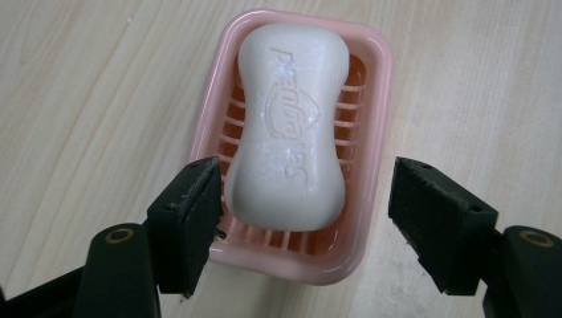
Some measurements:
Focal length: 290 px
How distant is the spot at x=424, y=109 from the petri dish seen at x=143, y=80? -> Not in the image
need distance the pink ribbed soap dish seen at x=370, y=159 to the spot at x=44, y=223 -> 180 millimeters
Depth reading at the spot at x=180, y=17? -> 179 millimeters
